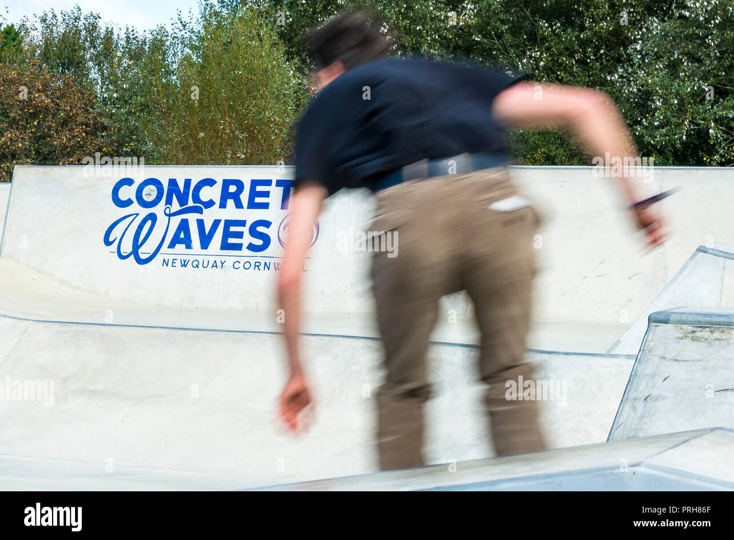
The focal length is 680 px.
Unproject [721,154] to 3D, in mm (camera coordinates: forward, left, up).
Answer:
(17447, -9042, 2932)

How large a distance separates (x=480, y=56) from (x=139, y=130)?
1341 cm

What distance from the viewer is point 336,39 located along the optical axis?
2113 mm

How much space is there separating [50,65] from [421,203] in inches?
1680

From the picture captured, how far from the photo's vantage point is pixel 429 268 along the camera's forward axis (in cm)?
193

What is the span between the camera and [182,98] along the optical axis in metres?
21.4

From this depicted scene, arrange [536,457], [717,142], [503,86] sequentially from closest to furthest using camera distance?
[536,457] → [503,86] → [717,142]

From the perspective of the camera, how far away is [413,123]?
1.95 m

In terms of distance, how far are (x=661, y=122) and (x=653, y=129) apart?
15.2 inches

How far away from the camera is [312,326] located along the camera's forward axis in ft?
25.1

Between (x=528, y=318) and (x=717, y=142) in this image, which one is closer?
(x=528, y=318)

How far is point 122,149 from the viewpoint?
29094 mm

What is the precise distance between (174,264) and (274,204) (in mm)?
1700

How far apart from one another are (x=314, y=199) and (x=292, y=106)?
20039mm

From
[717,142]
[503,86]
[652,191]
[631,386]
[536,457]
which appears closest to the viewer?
[536,457]

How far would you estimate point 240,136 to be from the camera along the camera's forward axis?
2111 centimetres

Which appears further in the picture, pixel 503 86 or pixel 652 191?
pixel 652 191

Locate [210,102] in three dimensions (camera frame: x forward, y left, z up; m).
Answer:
(21.08, 4.83, 5.14)

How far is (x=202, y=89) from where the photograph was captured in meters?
21.2

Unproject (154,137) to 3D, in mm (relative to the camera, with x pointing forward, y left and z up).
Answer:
(22374, 6955, 4319)

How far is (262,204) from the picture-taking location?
30.3 ft

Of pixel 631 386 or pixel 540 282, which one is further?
pixel 540 282

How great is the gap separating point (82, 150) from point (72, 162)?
65 cm
